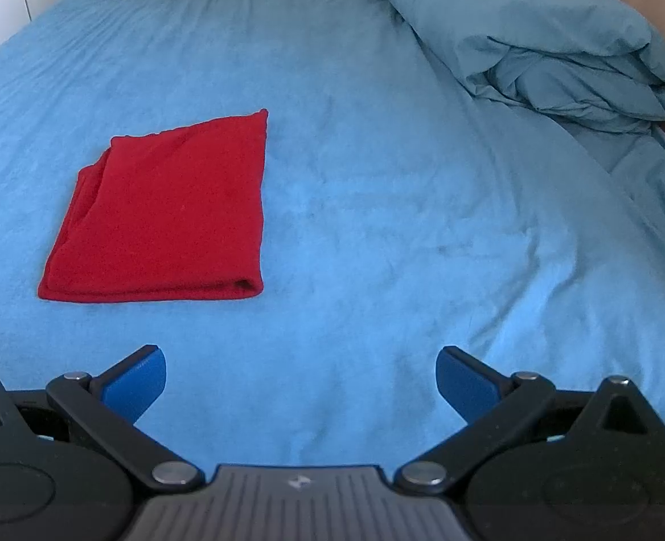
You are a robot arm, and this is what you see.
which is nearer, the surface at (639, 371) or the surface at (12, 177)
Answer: The surface at (639, 371)
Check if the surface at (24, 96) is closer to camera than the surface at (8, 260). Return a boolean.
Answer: False
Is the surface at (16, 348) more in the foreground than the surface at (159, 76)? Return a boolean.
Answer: True
